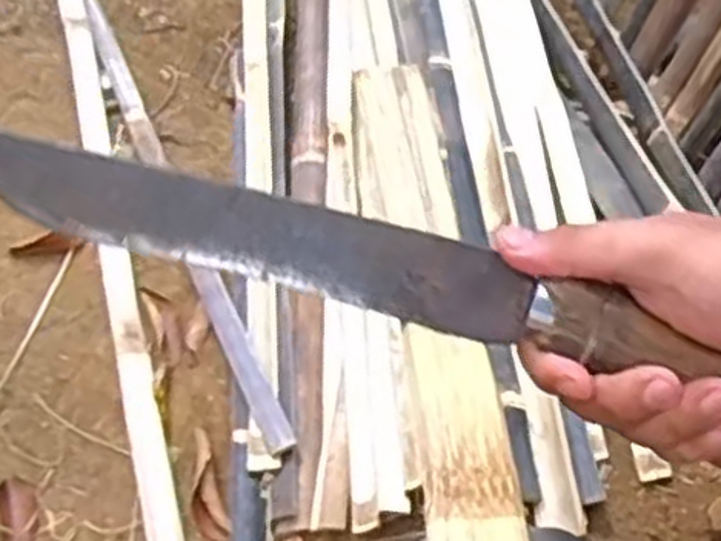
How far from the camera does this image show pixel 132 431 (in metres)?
1.003

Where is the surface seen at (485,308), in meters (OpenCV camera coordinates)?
(0.049, 0.015, 0.399)

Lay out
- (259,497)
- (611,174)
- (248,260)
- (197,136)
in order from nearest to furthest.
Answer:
1. (248,260)
2. (259,497)
3. (611,174)
4. (197,136)

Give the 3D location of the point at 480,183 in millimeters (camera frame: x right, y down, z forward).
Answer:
(138, -98, 1163)

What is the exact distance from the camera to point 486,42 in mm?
1291

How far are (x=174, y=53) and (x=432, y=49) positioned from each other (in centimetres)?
34.4

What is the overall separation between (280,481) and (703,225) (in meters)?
0.659

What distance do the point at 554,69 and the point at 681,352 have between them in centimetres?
94.0

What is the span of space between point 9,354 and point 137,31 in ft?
1.750

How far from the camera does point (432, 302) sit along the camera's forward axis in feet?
1.318

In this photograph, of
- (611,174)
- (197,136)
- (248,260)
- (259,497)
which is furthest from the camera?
(197,136)

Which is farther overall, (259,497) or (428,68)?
(428,68)

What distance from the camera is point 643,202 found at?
1.086m

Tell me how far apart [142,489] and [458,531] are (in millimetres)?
674

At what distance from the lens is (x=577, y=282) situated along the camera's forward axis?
15.17 inches

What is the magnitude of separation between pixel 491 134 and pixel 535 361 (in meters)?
0.829

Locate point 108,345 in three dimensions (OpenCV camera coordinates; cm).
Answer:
(-25.7, 7.7, 106.1)

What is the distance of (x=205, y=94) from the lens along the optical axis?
1.338 m

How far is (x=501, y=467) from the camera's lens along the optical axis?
1.198 feet

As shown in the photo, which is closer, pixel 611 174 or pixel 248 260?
pixel 248 260

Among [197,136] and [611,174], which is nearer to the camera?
[611,174]

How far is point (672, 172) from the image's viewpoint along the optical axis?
1.129 meters

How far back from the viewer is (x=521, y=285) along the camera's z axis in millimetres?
397
